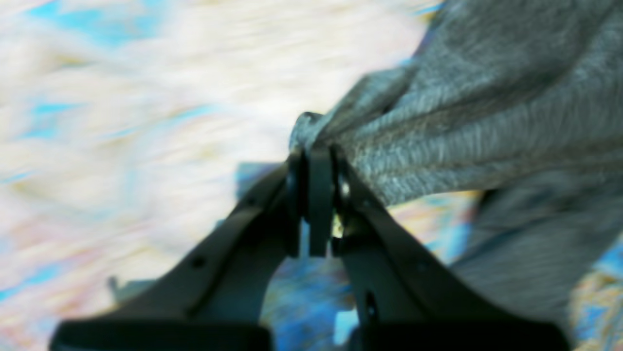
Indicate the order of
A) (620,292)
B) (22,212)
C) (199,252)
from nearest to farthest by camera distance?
(199,252) < (22,212) < (620,292)

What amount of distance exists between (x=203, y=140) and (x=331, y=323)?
0.126m

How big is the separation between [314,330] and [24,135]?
0.585ft

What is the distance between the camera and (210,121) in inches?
5.45

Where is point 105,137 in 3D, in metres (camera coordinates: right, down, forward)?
(-0.105, -0.020, 0.130)

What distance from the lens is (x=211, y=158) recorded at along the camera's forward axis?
5.49 inches

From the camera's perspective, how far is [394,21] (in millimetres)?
153

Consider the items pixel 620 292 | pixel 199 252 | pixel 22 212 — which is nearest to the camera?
pixel 199 252

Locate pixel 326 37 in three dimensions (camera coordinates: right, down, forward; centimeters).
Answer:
(0.5, -7.8, 14.7)

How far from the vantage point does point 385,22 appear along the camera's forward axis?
15.2cm

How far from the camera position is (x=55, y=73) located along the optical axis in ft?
0.409

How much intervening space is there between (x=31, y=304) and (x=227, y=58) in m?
0.157

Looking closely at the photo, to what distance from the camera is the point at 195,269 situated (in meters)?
0.061

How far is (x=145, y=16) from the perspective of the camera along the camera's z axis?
0.130 m

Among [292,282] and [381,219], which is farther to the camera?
[292,282]

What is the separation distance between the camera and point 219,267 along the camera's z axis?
0.061 metres

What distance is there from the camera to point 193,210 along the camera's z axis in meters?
0.139

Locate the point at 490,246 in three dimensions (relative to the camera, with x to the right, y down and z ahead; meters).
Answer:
(0.105, 0.042, 0.159)

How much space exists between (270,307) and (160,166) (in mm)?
96

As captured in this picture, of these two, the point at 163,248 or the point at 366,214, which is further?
the point at 163,248

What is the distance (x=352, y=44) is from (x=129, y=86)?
4.67 inches

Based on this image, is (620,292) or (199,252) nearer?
(199,252)

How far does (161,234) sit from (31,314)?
73 millimetres
